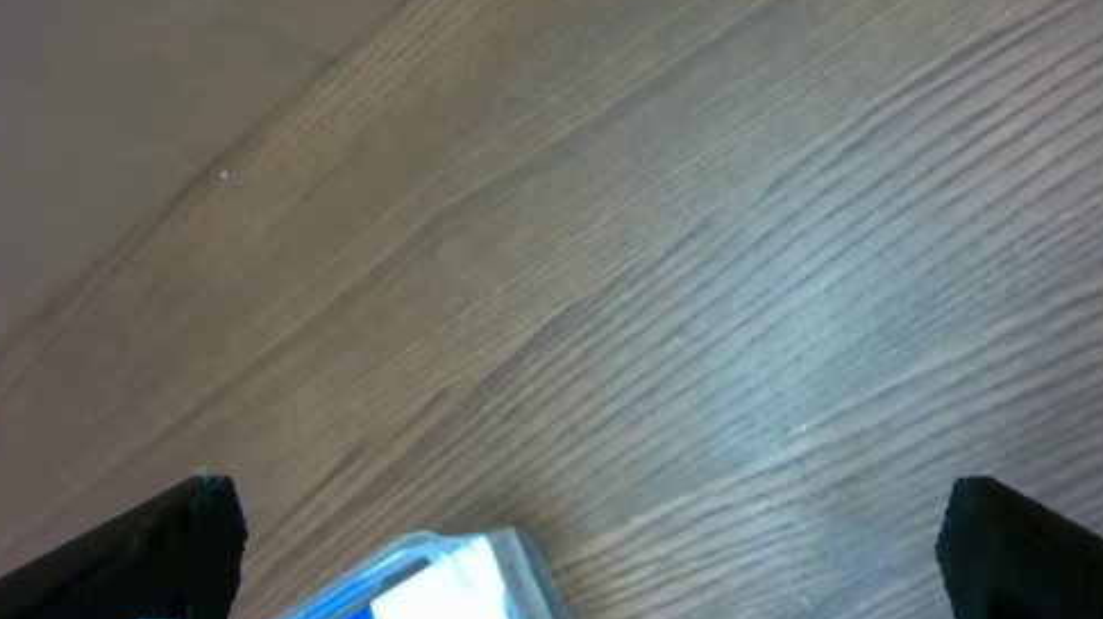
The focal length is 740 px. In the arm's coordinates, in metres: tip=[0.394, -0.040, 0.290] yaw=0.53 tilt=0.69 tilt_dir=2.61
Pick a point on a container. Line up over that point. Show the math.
Container: pixel (441, 604)
Where the gripper would land: (809, 410)
Gap right in the image ≈ -0.186 m
Gap up in the image ≈ -0.102 m
Image right, in the arm's axes = (cos(yaw), sin(yaw)) = (cos(0.53), sin(0.53)) = (0.863, 0.506)
Image up, in the arm's axes = (-sin(yaw), cos(yaw)) = (-0.506, 0.863)
Move = gap right * image right + gap up * image up = -0.186 * (0.863, 0.506) + (-0.102) * (-0.506, 0.863) = (-0.109, -0.182) m
New position = tip + move = (0.394, -0.040) + (-0.109, -0.182) = (0.285, -0.222) m
Distance to move = sqrt((-0.109)^2 + (-0.182)^2) = 0.212 m
Already lined up (within 0.02 m)? 0.212 >= 0.02, so no
